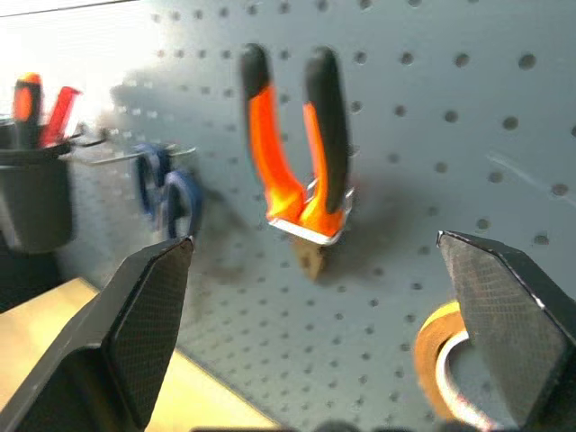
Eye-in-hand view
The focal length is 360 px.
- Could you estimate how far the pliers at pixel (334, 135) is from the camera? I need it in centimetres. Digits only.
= 14.4
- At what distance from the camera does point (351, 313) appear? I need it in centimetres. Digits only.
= 24.6
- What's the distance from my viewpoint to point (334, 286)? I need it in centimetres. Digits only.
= 24.6
